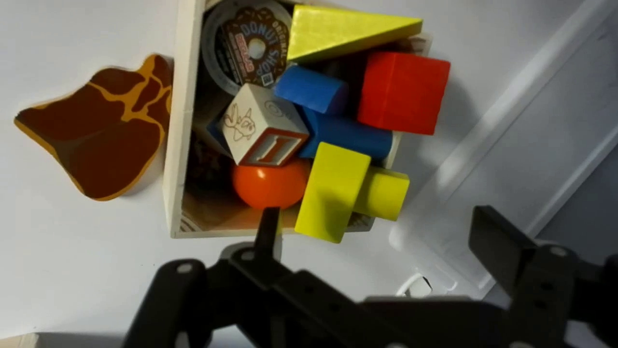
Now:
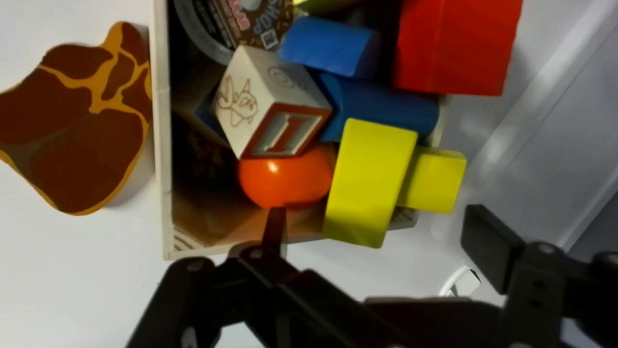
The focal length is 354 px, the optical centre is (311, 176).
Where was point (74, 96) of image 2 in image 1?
[111, 107]
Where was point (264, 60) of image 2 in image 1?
[262, 95]
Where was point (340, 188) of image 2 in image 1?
[311, 194]
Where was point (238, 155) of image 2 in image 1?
[237, 162]
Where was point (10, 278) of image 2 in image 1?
[34, 249]
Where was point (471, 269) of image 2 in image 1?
[424, 277]
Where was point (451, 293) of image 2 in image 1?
[405, 295]
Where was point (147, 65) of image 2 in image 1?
[169, 87]
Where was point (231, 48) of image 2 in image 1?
[239, 84]
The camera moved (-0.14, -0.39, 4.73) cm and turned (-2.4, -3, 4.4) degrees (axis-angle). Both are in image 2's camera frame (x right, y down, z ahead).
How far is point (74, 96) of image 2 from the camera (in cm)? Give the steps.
Match in image 1: (111, 107)
Lens distortion: small
With the camera's turn undone = (111, 107) rotated by (2.4, 3, -4.4) degrees = (128, 108)
Shift in x = 128 − 74 = 54 px
Pixels from centre = 128 − 311 = -183 px
Depth = (focal length × move right − pixels from centre × move ahead) ÷ shift = (354 × (-0.14) − (-183) × 4.73) ÷ 54 = (-49.56 − (-865.59)) ÷ 54 = 816.03 ÷ 54 = 15.1 cm
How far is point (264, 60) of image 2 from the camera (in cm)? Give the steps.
Match in image 1: (262, 95)
Lens distortion: small
With the camera's turn undone = (262, 95) rotated by (2.4, 3, -4.4) degrees = (274, 83)
Shift in y = 83 − 60 = 23 px
Pixels from centre = 83 − 176 = -93 px
Depth = (focal length × move down − pixels from centre × move ahead) ÷ shift = (354 × (-0.39) − (-93) × 4.73) ÷ 23 = (-138.06 − (-439.89)) ÷ 23 = 301.83 ÷ 23 = 13.1 cm
